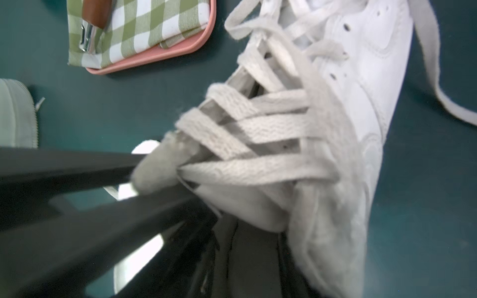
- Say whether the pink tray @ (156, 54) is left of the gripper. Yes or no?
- yes
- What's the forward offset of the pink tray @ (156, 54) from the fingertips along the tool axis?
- Along where the gripper points, the separation between its tips and the pink tray @ (156, 54) is 15.4 centimeters.
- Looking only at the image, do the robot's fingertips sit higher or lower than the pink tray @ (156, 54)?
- The robot's fingertips are lower in the image.
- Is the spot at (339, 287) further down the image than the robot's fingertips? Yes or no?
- Yes.
